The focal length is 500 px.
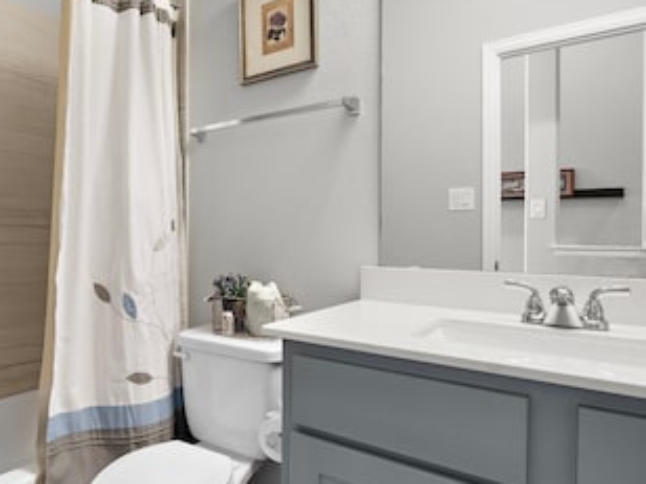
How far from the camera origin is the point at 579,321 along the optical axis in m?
1.20

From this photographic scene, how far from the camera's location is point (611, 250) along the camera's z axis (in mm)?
1300

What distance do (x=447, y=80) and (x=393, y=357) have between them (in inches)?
32.3

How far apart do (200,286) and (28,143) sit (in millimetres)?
981

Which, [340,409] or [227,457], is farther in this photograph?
[227,457]

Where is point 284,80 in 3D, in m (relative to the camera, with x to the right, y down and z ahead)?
(-0.15, -0.54, 1.65)

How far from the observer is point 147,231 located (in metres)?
1.58

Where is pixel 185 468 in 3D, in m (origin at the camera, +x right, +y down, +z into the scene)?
(-0.38, 0.60, 1.31)

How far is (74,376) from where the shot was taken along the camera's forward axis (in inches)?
55.9

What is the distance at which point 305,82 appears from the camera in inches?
63.5

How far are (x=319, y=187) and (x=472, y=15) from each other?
2.00 feet

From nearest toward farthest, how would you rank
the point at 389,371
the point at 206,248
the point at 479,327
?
the point at 389,371, the point at 479,327, the point at 206,248

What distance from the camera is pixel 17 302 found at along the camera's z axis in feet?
6.18

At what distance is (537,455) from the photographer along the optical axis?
86 cm

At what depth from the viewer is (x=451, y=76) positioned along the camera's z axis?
1418 mm

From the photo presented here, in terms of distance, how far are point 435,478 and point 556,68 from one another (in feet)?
3.18

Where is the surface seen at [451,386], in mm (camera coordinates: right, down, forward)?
(189, 233, 901)

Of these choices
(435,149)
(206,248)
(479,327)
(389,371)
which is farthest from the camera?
(206,248)

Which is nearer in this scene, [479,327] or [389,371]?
[389,371]

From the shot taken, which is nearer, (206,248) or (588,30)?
(588,30)

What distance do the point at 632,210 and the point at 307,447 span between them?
34.7 inches

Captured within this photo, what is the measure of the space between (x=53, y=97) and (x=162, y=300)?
112 centimetres

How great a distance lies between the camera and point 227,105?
1.76 m
